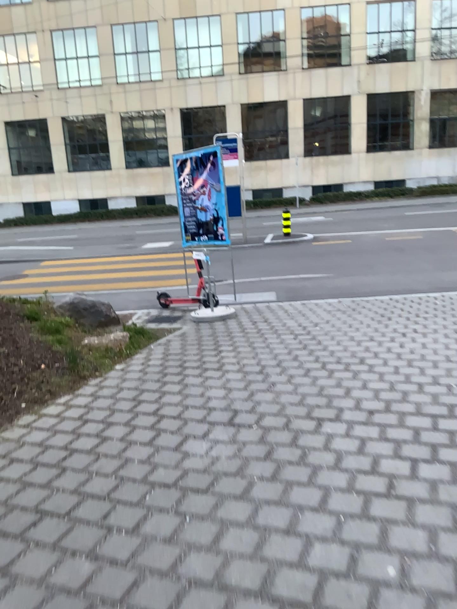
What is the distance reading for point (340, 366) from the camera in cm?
442

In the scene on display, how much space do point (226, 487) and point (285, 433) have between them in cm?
71

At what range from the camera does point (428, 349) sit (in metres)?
4.67

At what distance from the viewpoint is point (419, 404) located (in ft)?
11.5

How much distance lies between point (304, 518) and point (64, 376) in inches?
109

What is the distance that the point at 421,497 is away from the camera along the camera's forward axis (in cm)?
246

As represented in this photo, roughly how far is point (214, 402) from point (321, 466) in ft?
4.03

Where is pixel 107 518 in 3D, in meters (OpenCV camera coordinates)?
(-0.59, 1.08, 2.47)

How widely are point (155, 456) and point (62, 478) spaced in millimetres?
537

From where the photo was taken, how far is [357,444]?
3.02 m

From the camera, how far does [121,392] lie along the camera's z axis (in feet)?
13.6

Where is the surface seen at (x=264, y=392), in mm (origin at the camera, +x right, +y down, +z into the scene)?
(288, 744, 3980)

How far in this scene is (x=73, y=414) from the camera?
3.76 m

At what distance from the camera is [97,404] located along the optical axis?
12.8ft

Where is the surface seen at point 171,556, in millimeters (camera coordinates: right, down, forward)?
(-241, 1110, 2174)

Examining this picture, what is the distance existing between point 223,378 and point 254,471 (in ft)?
5.20

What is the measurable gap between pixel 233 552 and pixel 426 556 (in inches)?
31.2

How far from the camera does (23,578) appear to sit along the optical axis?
2096mm
